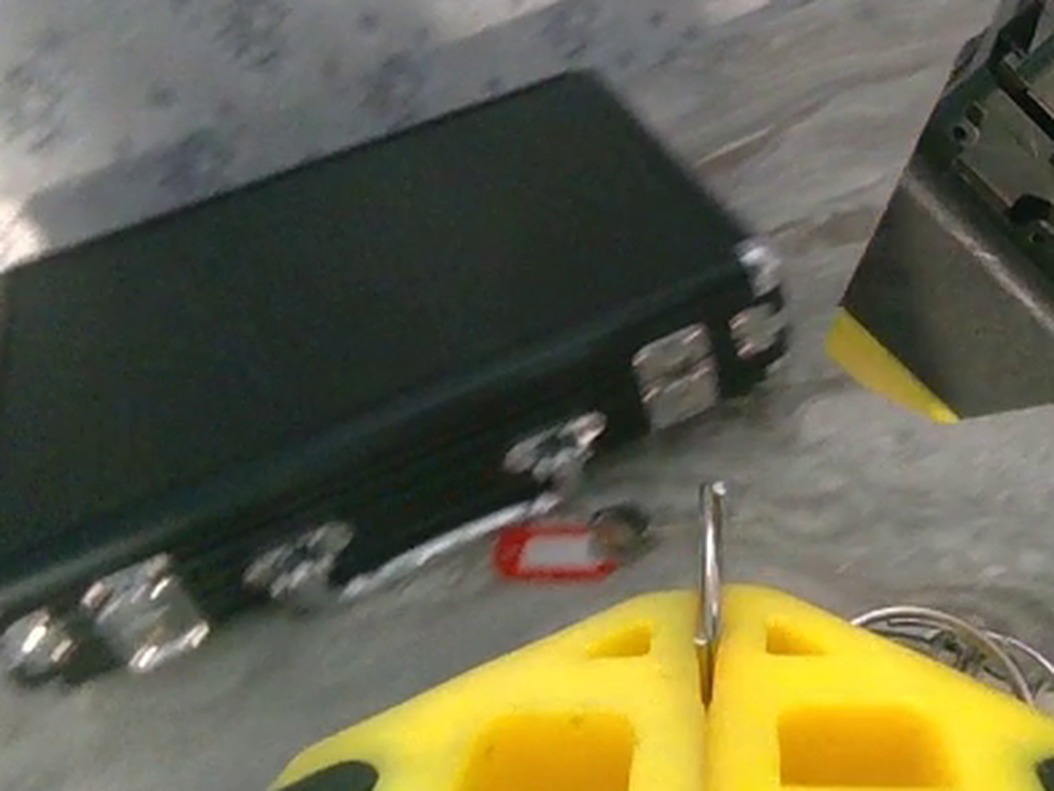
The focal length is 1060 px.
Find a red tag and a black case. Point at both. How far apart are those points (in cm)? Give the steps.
Red tag: at (549, 550), depth ~ 38.4 cm
Black case: at (270, 394), depth ~ 37.4 cm
Gap across the image ~ 11.4 cm
Depth gap = 38.4 - 37.4 = 1.0 cm
Distance = sqrt(gap across the image**2 + depth gap**2) = sqrt(11.4**2 + 1.0**2) = 11.4 cm
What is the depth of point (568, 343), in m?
0.376
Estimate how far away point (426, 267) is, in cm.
42.1
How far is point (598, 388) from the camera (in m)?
0.382
